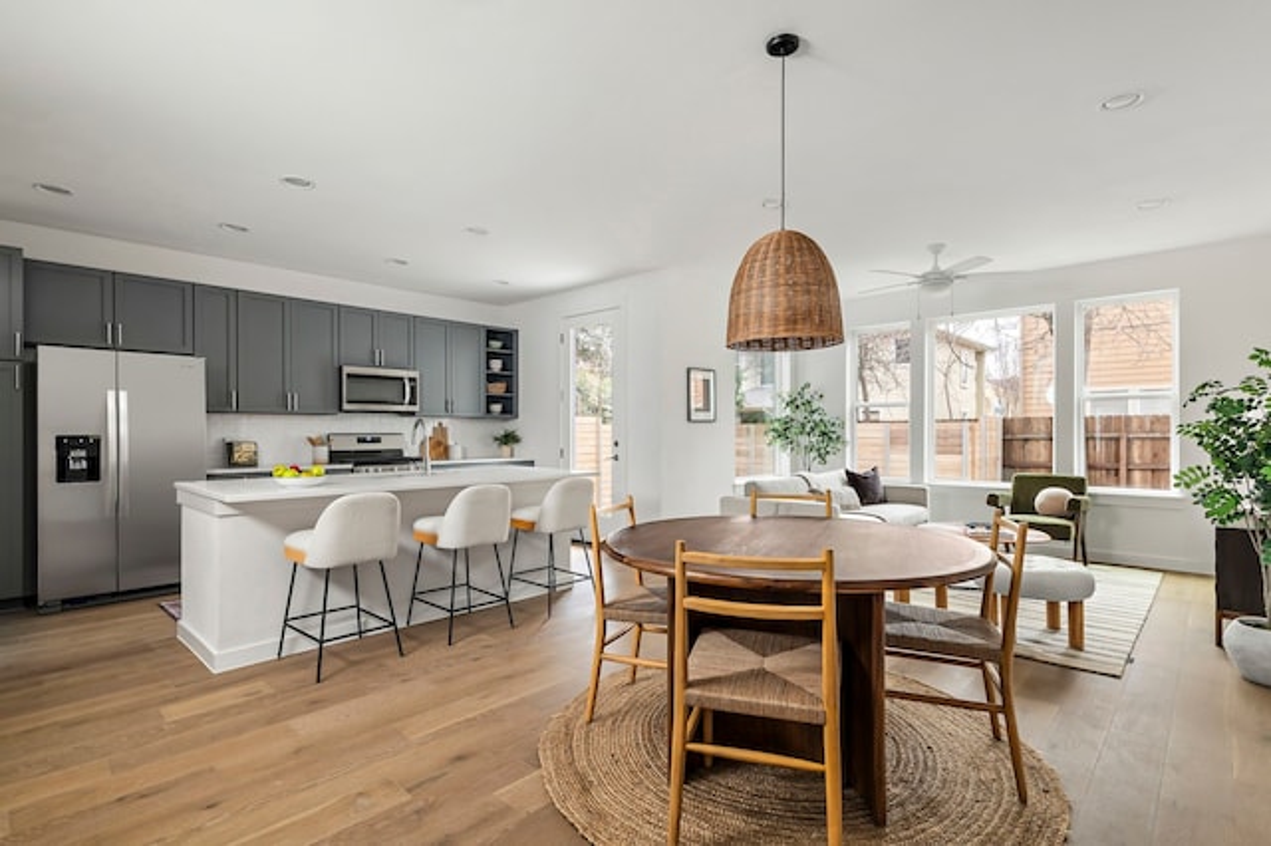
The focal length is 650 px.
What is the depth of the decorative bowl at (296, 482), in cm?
340.4
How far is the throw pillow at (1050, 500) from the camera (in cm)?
534.8
